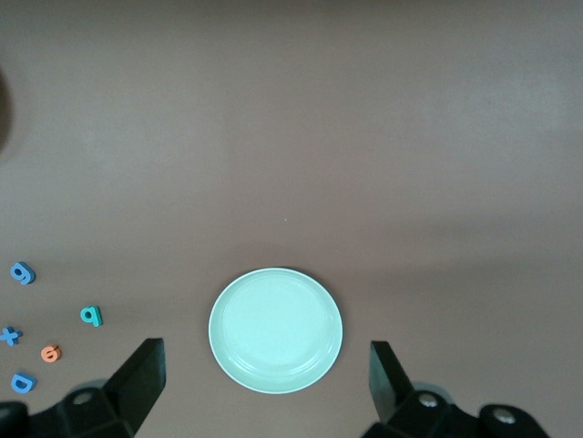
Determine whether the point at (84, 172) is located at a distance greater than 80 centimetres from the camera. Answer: no
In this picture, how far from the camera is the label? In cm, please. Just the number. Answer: not in frame
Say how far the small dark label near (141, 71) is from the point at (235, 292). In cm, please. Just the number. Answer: not visible
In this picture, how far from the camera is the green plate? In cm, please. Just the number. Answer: 54.3
